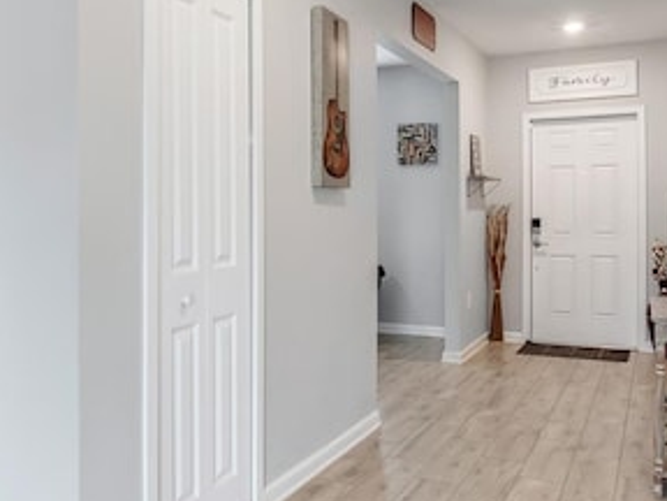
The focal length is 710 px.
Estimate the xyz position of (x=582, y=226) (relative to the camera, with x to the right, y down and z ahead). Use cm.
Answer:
(220, -22, 639)

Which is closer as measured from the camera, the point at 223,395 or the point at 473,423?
the point at 223,395

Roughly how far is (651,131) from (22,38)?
17.7 feet

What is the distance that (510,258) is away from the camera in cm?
664

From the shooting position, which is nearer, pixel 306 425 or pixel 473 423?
pixel 306 425

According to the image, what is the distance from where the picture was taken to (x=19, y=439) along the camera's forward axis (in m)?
2.10

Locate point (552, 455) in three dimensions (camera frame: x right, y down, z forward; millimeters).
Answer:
(1072, 1004, 3585)

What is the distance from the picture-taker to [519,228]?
6.58 meters

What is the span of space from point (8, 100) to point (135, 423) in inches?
41.6

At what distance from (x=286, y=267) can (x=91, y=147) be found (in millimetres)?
1240

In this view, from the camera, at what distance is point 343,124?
3489 millimetres

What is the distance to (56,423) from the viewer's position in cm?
203

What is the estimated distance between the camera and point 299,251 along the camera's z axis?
3206 mm

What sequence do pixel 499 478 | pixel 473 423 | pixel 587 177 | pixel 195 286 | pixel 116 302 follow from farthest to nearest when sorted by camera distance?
pixel 587 177
pixel 473 423
pixel 499 478
pixel 195 286
pixel 116 302

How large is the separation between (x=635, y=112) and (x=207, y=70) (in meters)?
4.67

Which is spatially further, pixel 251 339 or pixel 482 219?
pixel 482 219

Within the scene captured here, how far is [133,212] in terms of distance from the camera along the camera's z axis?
2.19m

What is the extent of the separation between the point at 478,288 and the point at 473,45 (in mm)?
2085

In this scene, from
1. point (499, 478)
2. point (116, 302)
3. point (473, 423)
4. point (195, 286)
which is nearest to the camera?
point (116, 302)

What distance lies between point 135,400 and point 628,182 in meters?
5.17

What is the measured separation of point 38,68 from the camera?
2.03 m

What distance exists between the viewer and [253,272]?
2.85 metres

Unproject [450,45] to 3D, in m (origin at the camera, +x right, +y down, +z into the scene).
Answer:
(0.89, -1.57, 5.42)
